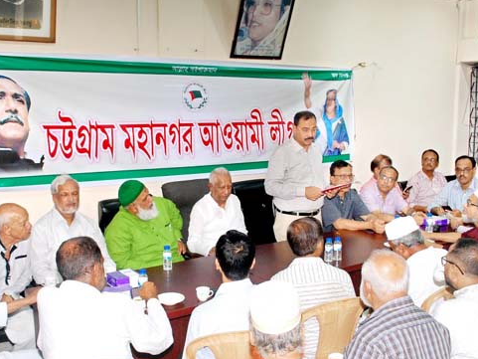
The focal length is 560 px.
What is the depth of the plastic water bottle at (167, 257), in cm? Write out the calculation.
Opposite edges: (167, 244), (167, 271)
Real size: about 15.5 cm
Size in the image = 271 - 244 = 27 px
Distance = focal length * real size / size in the image = 560 * 15.5 / 27 = 321.5 cm
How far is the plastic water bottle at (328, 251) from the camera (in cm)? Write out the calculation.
Opposite edges: (329, 236), (328, 262)
Real size: about 16.6 cm
Size in the image = sqrt((329 - 328)^2 + (262 - 236)^2) = 26 px
Distance = focal length * real size / size in the image = 560 * 16.6 / 26 = 357.5 cm
